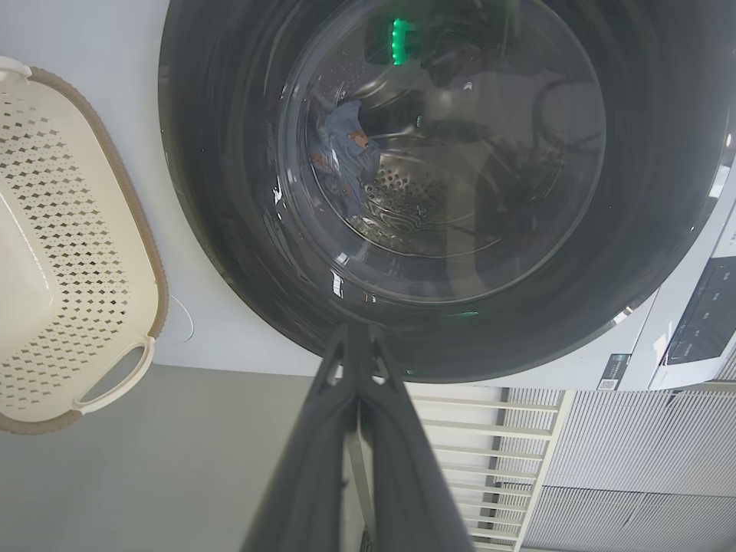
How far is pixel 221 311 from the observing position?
496mm

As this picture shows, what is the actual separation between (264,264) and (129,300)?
7.94 inches

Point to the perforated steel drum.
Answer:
(407, 199)

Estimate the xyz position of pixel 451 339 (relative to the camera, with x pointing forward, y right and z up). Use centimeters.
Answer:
(41.3, 9.3, -6.9)

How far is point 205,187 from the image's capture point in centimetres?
35.3

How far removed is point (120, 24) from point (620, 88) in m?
0.424

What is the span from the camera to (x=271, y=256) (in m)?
0.382

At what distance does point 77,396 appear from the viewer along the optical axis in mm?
361

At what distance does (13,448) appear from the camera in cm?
39.0

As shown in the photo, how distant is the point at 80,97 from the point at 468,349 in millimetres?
462

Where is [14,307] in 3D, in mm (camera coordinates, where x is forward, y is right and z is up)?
(414, -401, -36)

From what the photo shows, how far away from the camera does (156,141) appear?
374mm

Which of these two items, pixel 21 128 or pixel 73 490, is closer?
pixel 21 128

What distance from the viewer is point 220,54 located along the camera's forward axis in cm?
29.1

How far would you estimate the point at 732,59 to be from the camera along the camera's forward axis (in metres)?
0.223

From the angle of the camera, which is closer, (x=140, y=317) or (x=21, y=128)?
(x=21, y=128)

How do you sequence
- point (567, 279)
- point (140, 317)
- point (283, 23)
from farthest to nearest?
point (140, 317), point (567, 279), point (283, 23)

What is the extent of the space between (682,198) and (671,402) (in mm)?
617
